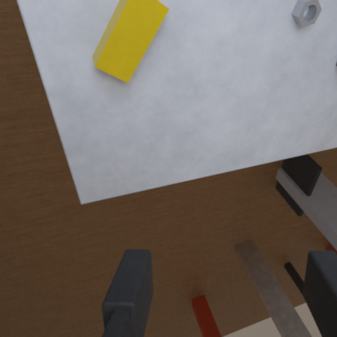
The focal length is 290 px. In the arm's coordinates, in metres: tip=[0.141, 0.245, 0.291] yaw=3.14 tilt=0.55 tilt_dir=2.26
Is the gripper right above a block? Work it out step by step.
Block: at (128, 36)
Spot straight below the gripper: (106, 24)
Gap right in the picture ~ 0.018 m
Gap up in the picture ~ -0.006 m
Picture right, in the arm's axes = (cos(yaw), sin(yaw)) = (cos(3.14), sin(3.14)) = (-1.000, 0.002)
Picture up, in the arm's axes = (-sin(yaw), cos(yaw)) = (-0.002, -1.000)
Move = gap right * picture right + gap up * picture up = 0.018 * (-1.000, 0.002) + (-0.006) * (-0.002, -1.000) = (-0.018, 0.006) m
Goal = tip + move = (0.141, 0.245) + (-0.018, 0.006) = (0.123, 0.251) m
Length of the move = sqrt((-0.018)**2 + 0.006**2) = 0.019 m
Lined up (within 0.02 m)? 0.019 < 0.02, so yes
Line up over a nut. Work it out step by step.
Nut: at (309, 15)
Spot straight below the gripper: (106, 24)
Gap right in the picture ~ 0.275 m
Gap up in the picture ~ -0.015 m (measured parallel to the ground, though from here the point appears above the landing spot)
Picture right, in the arm's axes = (cos(yaw), sin(yaw)) = (cos(3.14), sin(3.14)) = (-1.000, 0.002)
Picture up, in the arm's axes = (-sin(yaw), cos(yaw)) = (-0.002, -1.000)
Move = gap right * picture right + gap up * picture up = 0.275 * (-1.000, 0.002) + (-0.015) * (-0.002, -1.000) = (-0.275, 0.016) m
Goal = tip + move = (0.141, 0.245) + (-0.275, 0.016) = (-0.134, 0.261) m
Length of the move = sqrt((-0.275)**2 + 0.016**2) = 0.275 m
Lined up to begin with (within 0.02 m)? 0.275 >= 0.02, so no
